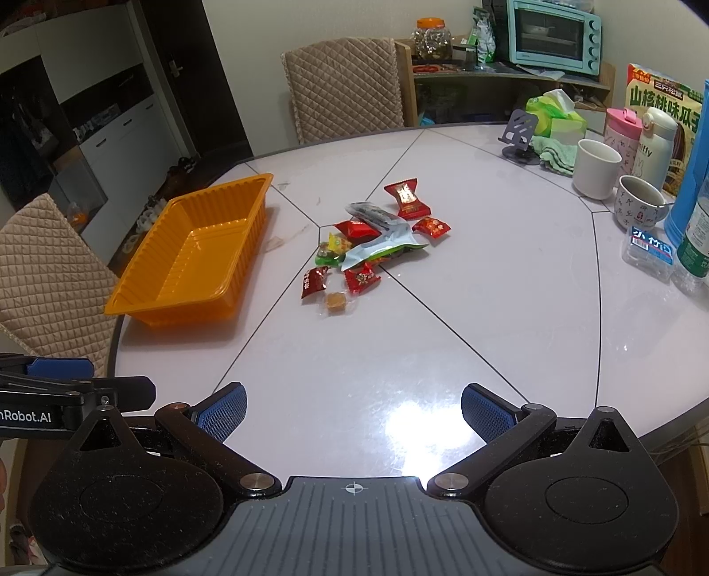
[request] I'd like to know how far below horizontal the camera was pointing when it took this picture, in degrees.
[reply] 47 deg
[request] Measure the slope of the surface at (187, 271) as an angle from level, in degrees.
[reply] 1 deg
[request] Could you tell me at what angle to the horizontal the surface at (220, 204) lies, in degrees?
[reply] 75 deg
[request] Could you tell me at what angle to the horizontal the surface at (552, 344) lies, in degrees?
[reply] 0 deg
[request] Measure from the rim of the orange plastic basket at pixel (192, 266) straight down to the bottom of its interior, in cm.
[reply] 6.5 cm
